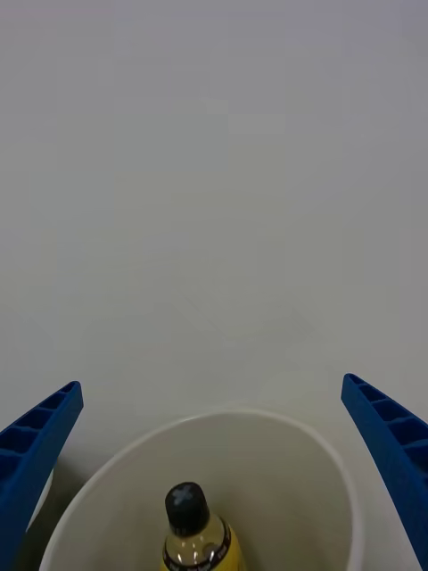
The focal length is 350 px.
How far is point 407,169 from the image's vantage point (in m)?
0.26

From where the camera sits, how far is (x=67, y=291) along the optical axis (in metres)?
0.30

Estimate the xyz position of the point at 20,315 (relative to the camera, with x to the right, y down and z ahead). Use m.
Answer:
(-0.173, 0.026, 0.313)

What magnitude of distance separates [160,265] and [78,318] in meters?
0.09

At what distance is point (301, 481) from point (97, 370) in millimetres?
195

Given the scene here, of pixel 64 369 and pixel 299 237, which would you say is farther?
pixel 64 369

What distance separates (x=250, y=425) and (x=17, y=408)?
22.2 cm

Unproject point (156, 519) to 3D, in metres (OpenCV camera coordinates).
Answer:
(-0.048, 0.201, 0.298)

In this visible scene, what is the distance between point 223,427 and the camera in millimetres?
317

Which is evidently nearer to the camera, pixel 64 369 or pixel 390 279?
pixel 390 279

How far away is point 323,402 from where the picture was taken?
12.17 inches

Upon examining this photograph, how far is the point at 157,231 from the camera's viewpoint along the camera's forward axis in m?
0.29

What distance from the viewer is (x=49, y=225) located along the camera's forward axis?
11.81 inches

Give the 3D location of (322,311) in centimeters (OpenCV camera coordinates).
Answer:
(8.9, 2.1, 28.4)

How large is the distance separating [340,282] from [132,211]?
7.04 inches

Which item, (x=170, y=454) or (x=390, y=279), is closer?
(x=390, y=279)

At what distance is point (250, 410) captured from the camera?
0.31 m

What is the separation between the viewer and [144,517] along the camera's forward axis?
0.961 ft

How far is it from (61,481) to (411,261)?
37.6 cm

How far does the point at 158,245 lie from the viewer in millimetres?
290
